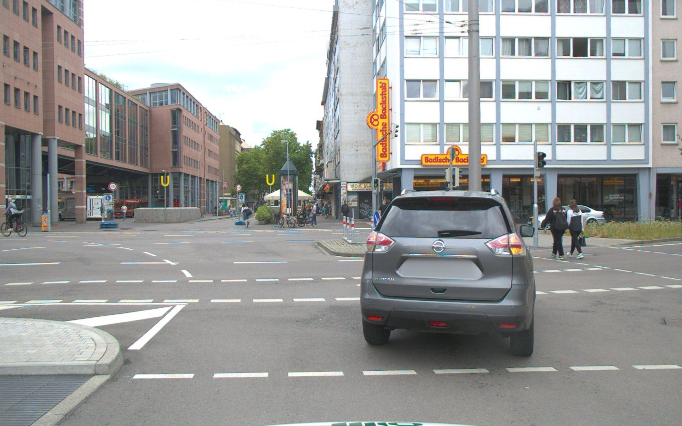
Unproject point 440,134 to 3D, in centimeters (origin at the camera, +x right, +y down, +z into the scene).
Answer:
(635, -485, 3882)

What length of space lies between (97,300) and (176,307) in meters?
1.56

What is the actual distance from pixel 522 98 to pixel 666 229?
2309 centimetres

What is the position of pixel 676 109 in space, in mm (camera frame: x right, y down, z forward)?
(23184, -6716, 40255)

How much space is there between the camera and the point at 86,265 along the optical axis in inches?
581

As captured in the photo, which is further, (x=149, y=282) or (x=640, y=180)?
(x=640, y=180)

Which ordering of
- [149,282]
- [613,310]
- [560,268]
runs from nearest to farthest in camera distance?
1. [613,310]
2. [149,282]
3. [560,268]

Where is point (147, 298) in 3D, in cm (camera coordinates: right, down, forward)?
(-326, 139, 940)

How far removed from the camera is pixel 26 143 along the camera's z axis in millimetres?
44545

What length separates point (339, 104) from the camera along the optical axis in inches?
2073

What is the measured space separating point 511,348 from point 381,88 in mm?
36735

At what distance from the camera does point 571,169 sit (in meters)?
39.9

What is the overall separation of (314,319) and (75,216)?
5051 centimetres

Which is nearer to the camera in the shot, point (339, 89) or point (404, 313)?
point (404, 313)

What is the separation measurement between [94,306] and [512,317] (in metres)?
6.31

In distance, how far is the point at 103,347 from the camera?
5826 mm

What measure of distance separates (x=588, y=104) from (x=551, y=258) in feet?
86.9

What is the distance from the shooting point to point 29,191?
44957mm

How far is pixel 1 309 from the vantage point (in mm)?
8464

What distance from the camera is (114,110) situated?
7746 cm

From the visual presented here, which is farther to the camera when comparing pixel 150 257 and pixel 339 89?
pixel 339 89

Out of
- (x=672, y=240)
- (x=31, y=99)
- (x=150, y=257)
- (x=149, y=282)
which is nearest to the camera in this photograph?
(x=149, y=282)

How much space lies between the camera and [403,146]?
38.7m
